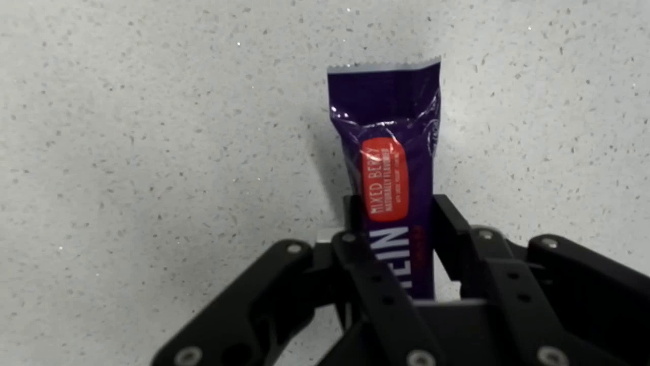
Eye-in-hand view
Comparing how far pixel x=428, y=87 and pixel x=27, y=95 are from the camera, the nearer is pixel x=428, y=87.
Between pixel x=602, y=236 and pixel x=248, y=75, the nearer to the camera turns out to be pixel x=248, y=75.
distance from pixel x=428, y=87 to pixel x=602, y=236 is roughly 18 centimetres
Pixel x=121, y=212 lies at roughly 21 centimetres from the camera.
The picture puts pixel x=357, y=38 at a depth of 20 centimetres.
